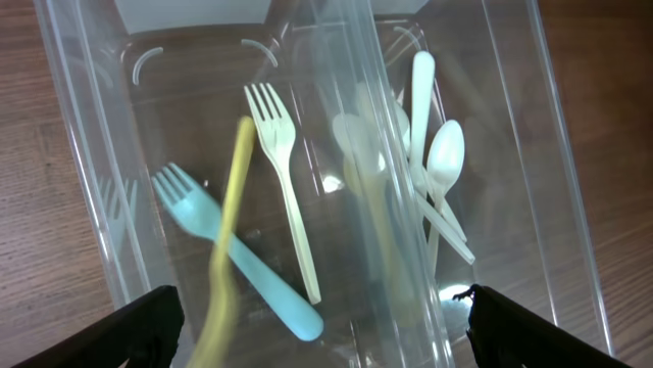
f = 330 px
Question: Does the yellow handle located at (209, 352) fall inside the left half of the frame?
Answer: Yes

Question: Should a centred tool travel towards or away from the left side of the frame to grab the yellow handle located at (209, 352)?
Answer: Towards

